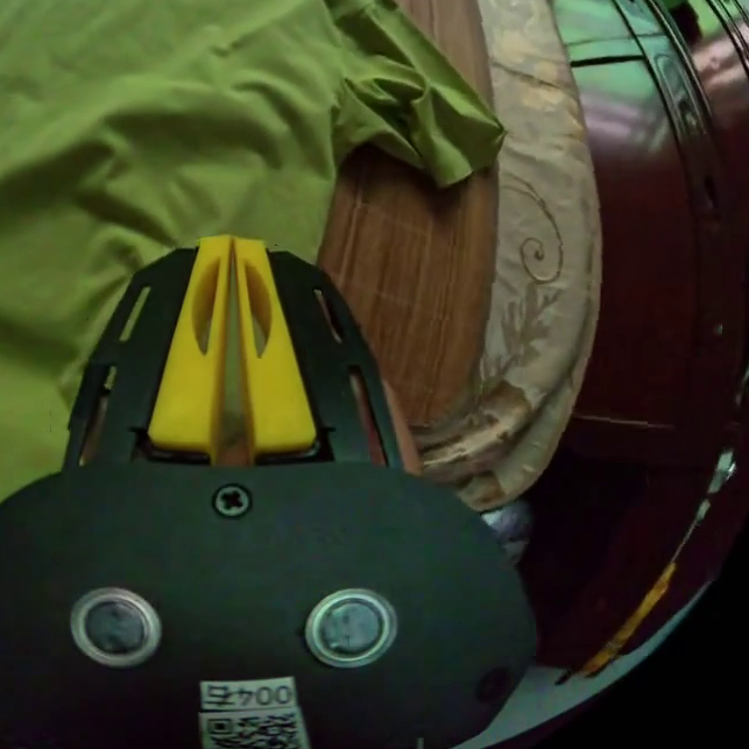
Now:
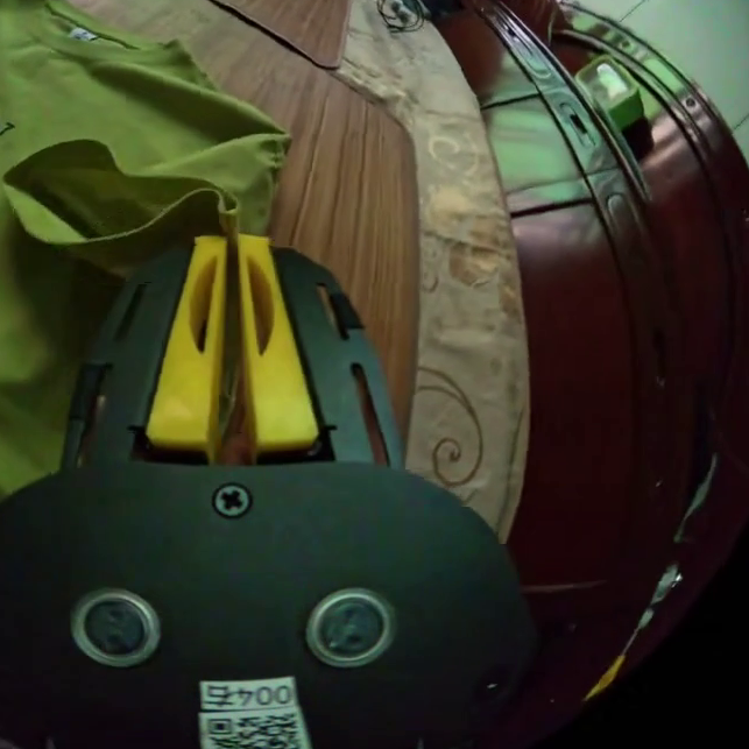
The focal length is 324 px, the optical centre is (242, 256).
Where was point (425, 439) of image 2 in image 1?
[512, 234]
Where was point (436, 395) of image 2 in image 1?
[518, 195]
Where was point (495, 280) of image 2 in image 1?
[562, 111]
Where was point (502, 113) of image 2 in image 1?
out of view
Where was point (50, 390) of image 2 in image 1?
[203, 130]
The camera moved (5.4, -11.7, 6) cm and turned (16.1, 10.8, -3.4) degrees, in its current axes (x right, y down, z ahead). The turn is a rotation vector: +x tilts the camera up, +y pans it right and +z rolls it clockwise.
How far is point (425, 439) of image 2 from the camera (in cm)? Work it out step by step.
In image 1: (512, 234)
Lens distortion: too large to triangulate
Depth by eye ≈ 28.8 cm
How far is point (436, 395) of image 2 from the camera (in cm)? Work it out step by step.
In image 1: (518, 195)
Lens distortion: too large to triangulate
Depth by eye ≈ 31.3 cm
